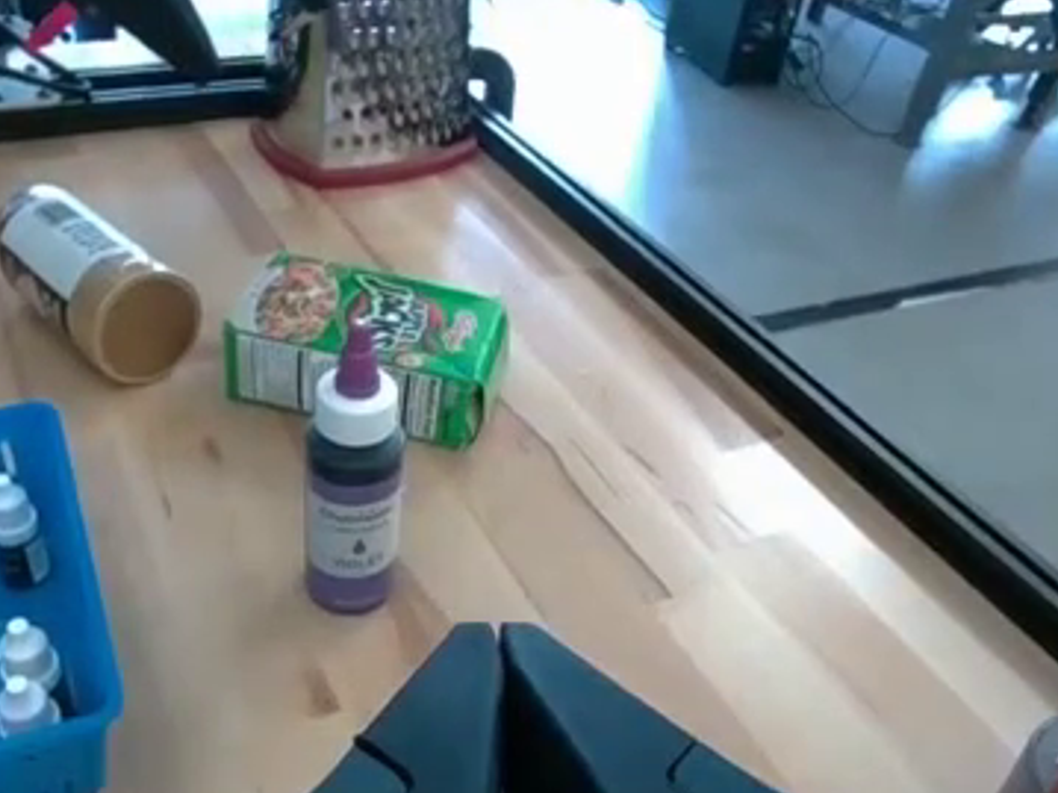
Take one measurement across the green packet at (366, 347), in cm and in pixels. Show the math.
True size ≈ 12.6 cm
Edge pixels: (230, 318), (498, 377)
Size in pixels = √((498 − 230)² + (377 − 318)²) = 274 px
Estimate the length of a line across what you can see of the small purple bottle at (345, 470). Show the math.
True size ≈ 3.1 cm
Edge pixels: (310, 470), (402, 470)
Size in pixels = 402 − 310 = 92 px
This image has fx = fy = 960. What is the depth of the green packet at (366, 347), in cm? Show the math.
Distance = focal length × true size ÷ size in pixels = 960 × 12.6 ÷ 274 = 44.1 cm
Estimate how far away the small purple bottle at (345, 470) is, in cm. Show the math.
Distance = focal length × true size ÷ size in pixels = 960 × 3.1 ÷ 92 = 32.3 cm
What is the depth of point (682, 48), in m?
3.47
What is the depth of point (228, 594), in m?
0.38
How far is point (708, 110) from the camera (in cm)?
315.5
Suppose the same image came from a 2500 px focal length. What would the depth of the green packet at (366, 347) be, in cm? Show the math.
Distance = focal length × true size ÷ size in pixels = 2500 × 12.6 ÷ 274 = 115.0 cm
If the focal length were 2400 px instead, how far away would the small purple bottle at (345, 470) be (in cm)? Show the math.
Distance = focal length × true size ÷ size in pixels = 2400 × 3.1 ÷ 92 = 80.9 cm
